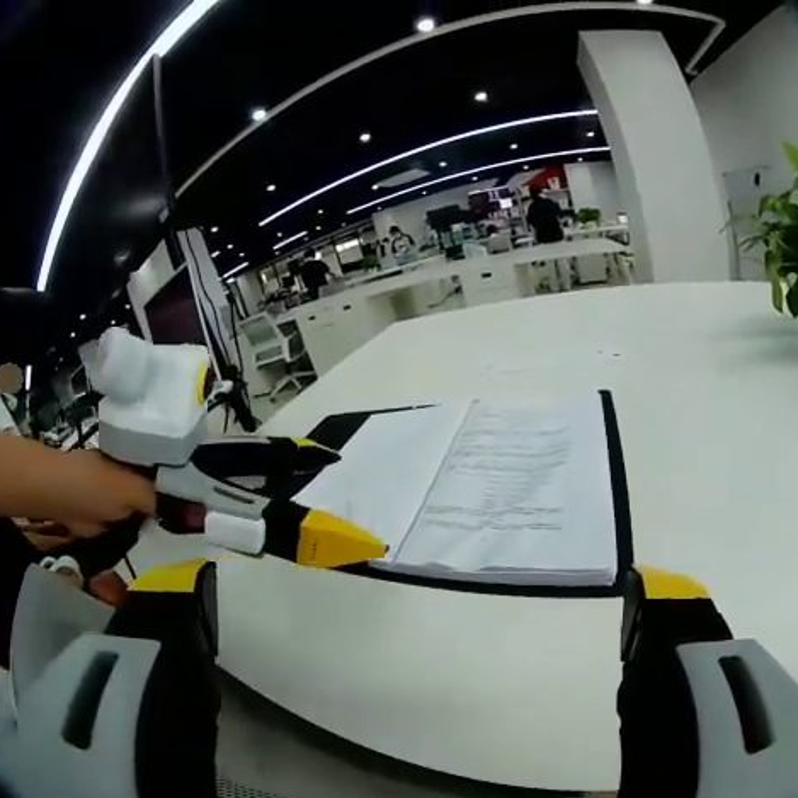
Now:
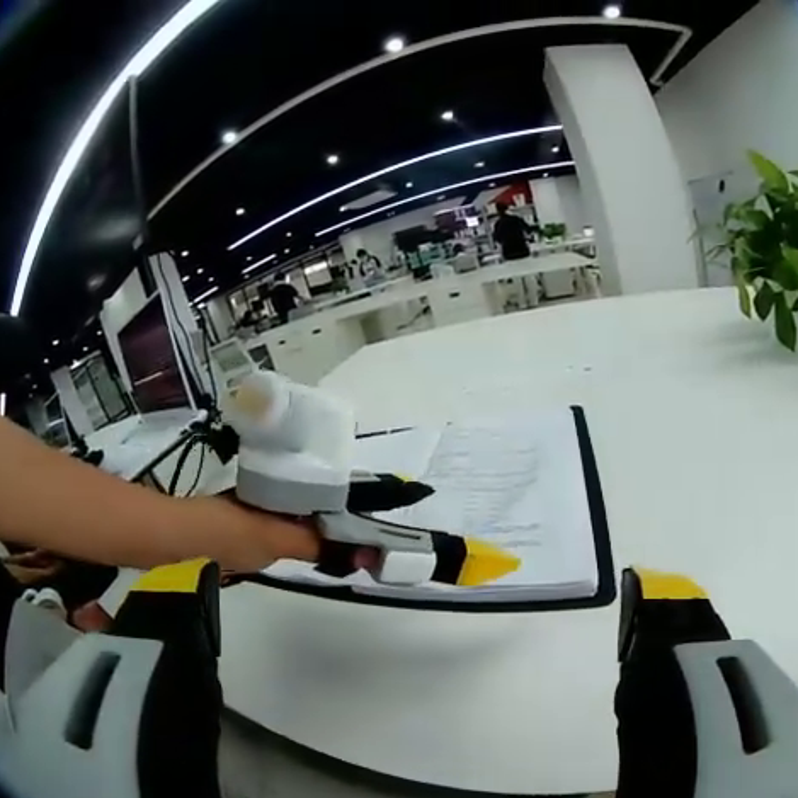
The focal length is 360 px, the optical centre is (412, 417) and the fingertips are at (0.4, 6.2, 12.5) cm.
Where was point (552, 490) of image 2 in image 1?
[575, 474]
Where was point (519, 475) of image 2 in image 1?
[544, 457]
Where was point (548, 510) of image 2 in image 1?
[570, 494]
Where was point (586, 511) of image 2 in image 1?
[609, 497]
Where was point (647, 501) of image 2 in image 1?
[670, 491]
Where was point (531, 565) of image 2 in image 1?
[549, 549]
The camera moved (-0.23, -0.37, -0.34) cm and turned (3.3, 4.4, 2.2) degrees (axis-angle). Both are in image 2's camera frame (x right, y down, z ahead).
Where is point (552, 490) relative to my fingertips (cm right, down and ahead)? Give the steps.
Match in image 1: (575, 474)
Lens distortion: small
Corrected for the turn = (575, 474) rotated by (-3.3, -4.4, -2.2) degrees = (547, 488)
Parallax in x = 547 − 552 = -5 px, too small to triangulate
Depth by eye ≈ 32.6 cm
Right of the camera ≈ 13.5 cm
Down from the camera ≈ 7.1 cm
From the fingertips = (right, down, depth) − fingertips = (13.5, 7.1, 32.6) − (0.4, 6.2, 12.5) = (13.1, 0.9, 20.1) cm
Would the fingertips close on that exact spot? no
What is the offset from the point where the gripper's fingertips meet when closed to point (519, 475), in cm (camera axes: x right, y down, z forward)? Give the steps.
Match in image 1: (544, 457)
Lens distortion: small
Corrected for the turn = (544, 457) rotated by (-3.3, -4.4, -2.2) degrees = (516, 472)
Parallax in x = 516 − 519 = -3 px, too small to triangulate
Depth by eye ≈ 36.5 cm
Right of the camera ≈ 11.3 cm
Down from the camera ≈ 6.1 cm
From the fingertips = (right, down, depth) − fingertips = (11.3, 6.1, 36.5) − (0.4, 6.2, 12.5) = (10.9, -0.1, 24.0) cm
Would the fingertips close on that exact spot? no
